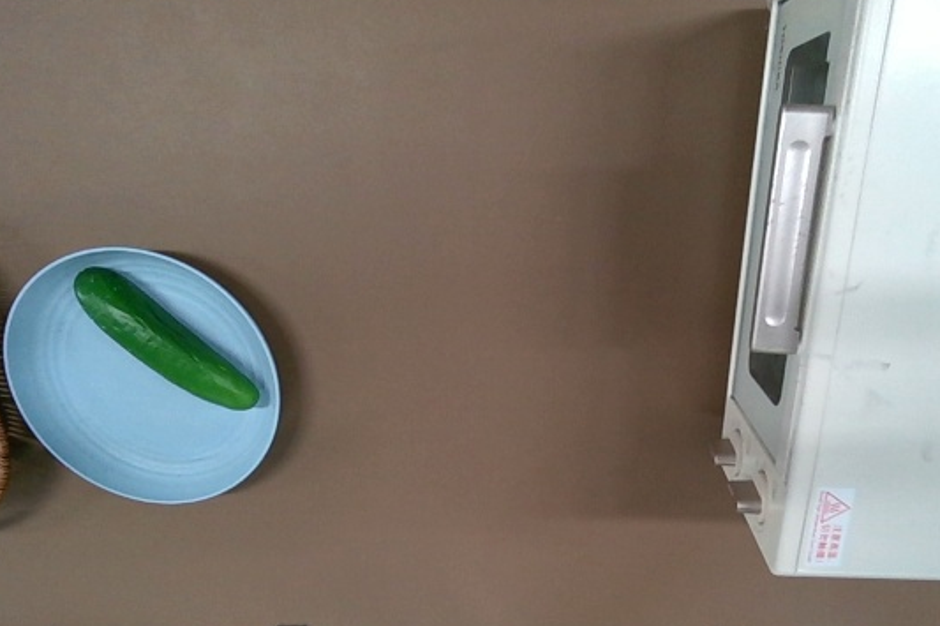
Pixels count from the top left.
Would the cucumber have to shift left in the image to move horizontally toward the silver handle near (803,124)?
A. no B. yes
A.
If the image were rotated 180 degrees, which side would the cucumber be on, right or left?
A. left B. right
B.
Using top-left origin pixel coordinates, which of the silver handle or the cucumber has the maximum vertical coordinate?
A. the silver handle B. the cucumber
B.
Pulled directly away from the camera, would the cucumber lead the way ahead of the silver handle?
A. no B. yes
B.
If a fog effect that thickens with distance were added to this image, which of the silver handle or the cucumber would stay more clearly visible?
A. the silver handle B. the cucumber
A.
After applying np.flipud to the image, which would appear higher, the cucumber or the silver handle?
A. the silver handle B. the cucumber
B.
